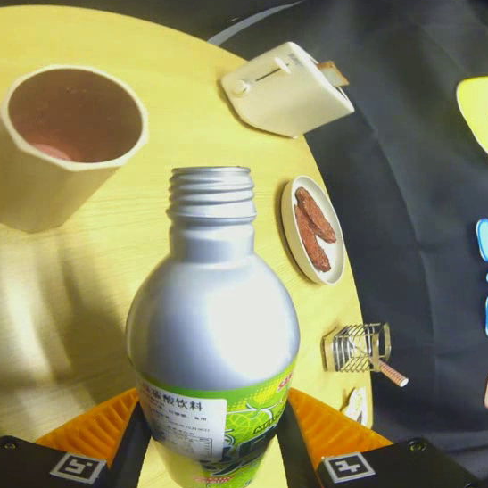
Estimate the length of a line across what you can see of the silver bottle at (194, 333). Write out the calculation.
Actual size ≈ 5.8 cm
Edge pixels: (128, 352), (294, 305)
Size in the image = √((294 − 128)² + (352 − 305)²) = 173 px
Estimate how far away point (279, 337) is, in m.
0.089
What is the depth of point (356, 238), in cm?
69.6
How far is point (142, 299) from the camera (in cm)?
9.3
